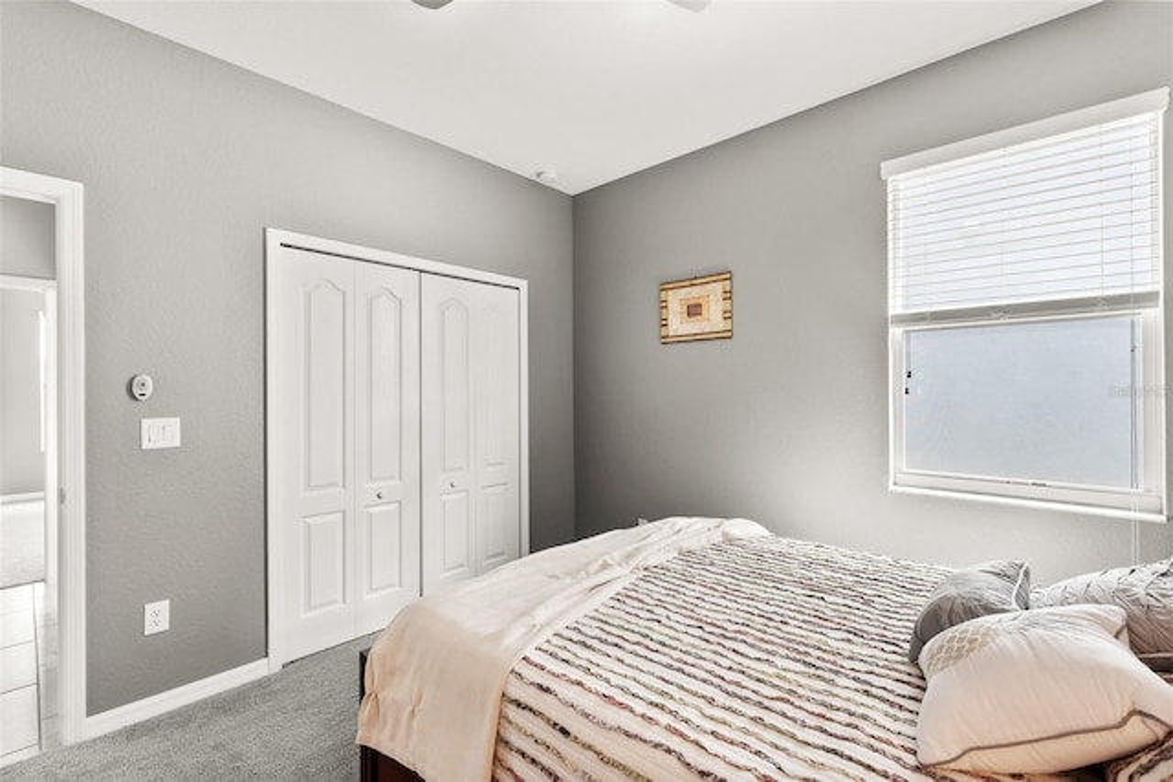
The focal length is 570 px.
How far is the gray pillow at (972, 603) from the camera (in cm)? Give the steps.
Opposite edges: (912, 630), (1030, 571)
True size ≈ 32.4 cm
Apparent size = √((1030 - 912)² + (630 - 571)²) = 132 px
Depth = focal length × true size / apparent size = 570 × 32.4 / 132 = 139.9 cm
